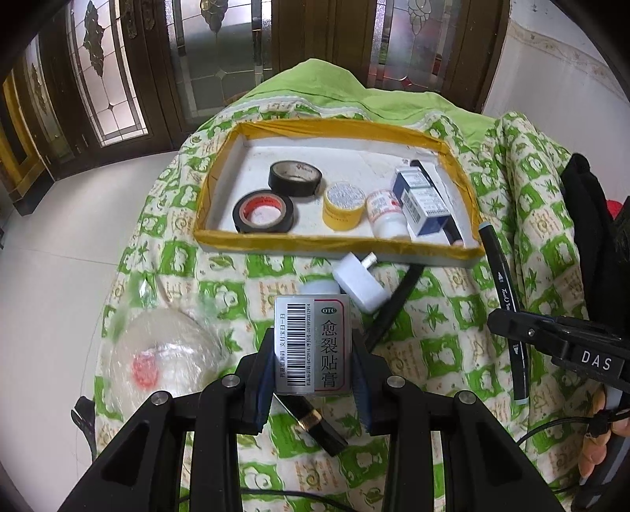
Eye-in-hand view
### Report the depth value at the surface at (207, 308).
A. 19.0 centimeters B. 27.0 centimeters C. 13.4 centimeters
A

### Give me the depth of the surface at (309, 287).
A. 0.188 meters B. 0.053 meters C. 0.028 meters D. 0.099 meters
A

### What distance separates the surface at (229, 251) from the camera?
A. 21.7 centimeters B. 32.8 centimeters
A

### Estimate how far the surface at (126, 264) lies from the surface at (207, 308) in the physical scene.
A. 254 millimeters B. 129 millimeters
B

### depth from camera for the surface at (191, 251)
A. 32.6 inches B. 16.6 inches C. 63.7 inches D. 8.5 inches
D

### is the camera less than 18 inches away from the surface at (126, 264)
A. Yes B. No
A

